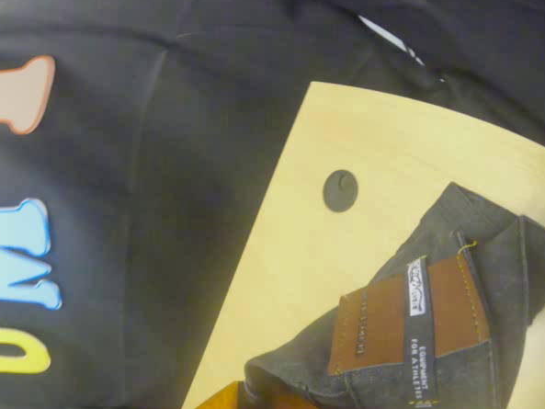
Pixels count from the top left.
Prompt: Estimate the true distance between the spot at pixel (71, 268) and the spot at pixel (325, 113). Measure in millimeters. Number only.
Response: 551

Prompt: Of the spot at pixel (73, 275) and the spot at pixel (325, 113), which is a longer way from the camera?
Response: spot at pixel (73, 275)

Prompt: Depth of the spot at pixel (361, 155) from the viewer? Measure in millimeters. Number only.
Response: 342

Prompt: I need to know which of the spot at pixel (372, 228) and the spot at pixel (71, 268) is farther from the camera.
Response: spot at pixel (71, 268)

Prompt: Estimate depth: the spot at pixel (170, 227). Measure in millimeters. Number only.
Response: 535

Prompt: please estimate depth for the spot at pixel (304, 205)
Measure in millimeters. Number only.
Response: 416

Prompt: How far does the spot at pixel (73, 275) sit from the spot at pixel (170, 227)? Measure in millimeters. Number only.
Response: 234

